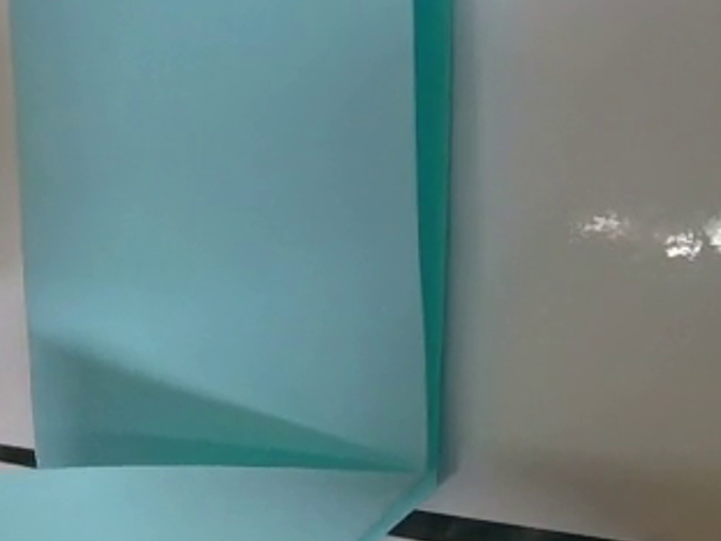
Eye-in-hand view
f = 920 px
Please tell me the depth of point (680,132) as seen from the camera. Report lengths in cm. 8.6 cm
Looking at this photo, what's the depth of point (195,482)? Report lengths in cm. 13.8 cm
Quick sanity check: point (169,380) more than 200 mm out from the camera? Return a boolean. false
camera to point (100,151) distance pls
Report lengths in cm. 15.3 cm
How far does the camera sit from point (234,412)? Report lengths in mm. 134 mm
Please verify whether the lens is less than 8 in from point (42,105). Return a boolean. true
